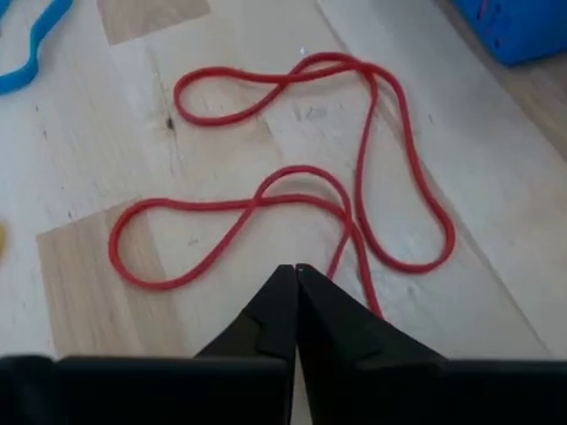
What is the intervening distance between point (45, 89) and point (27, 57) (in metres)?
0.021

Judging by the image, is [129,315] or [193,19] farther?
[193,19]

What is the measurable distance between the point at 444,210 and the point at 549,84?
0.069 meters

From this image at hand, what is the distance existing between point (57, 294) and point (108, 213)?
31mm

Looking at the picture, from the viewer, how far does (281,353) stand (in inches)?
2.36

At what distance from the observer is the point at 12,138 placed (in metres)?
0.140

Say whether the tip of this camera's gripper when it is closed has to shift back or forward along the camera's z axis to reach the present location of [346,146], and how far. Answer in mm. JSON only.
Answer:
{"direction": "forward", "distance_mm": 29}

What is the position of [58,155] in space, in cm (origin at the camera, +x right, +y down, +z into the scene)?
(-8.4, -2.1, 13.7)

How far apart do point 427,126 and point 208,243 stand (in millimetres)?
88

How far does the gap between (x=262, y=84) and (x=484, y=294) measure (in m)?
0.106

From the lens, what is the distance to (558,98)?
14.7 cm

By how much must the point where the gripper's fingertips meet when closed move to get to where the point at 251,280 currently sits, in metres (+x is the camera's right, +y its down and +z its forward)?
(-0.013, 0.002, 0.010)

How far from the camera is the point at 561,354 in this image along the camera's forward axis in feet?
0.371

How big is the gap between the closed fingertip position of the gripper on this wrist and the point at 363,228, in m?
0.031

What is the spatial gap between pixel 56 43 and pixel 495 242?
18.7 cm

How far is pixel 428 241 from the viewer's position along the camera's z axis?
0.125 meters

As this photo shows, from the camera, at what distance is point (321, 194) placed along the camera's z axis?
0.431 feet

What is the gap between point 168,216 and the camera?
0.128 metres

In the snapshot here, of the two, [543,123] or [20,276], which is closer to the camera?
[20,276]

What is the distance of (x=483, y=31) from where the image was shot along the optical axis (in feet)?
0.496

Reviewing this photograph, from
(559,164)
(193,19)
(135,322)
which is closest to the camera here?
(135,322)

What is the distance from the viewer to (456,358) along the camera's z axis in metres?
0.112

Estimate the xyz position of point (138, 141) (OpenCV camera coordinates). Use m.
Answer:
(-0.054, -0.027, 0.139)

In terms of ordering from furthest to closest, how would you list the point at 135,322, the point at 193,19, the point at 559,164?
the point at 193,19 → the point at 559,164 → the point at 135,322

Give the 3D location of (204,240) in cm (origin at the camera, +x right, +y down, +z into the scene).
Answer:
(-2.6, 0.9, 12.5)

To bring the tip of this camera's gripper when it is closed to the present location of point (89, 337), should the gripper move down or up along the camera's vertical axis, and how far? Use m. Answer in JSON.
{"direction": "down", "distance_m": 0.019}

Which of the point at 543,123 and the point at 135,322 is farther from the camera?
the point at 543,123
